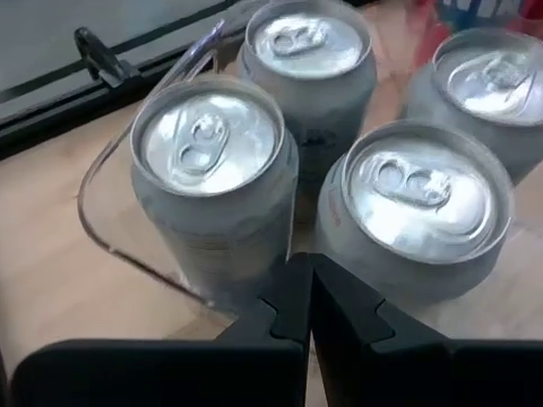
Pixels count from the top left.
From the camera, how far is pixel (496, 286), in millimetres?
The depth is 231 mm.
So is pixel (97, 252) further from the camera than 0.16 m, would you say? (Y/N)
Y
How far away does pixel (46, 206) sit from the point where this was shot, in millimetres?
Maybe 267 mm.
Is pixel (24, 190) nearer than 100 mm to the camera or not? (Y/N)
N
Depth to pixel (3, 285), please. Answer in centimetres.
That's 23.8 cm.
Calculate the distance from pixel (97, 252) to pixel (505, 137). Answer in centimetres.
I get 24.5 cm.
